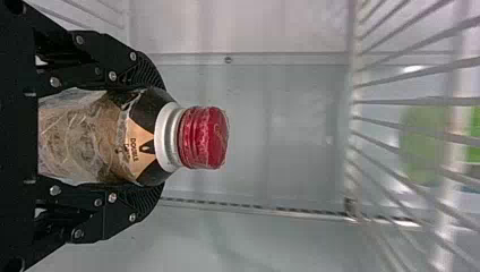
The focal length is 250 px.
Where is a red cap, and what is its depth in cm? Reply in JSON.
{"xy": [204, 122], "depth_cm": 14.6}
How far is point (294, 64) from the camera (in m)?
0.302
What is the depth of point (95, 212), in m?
0.119
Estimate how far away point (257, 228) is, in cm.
25.4
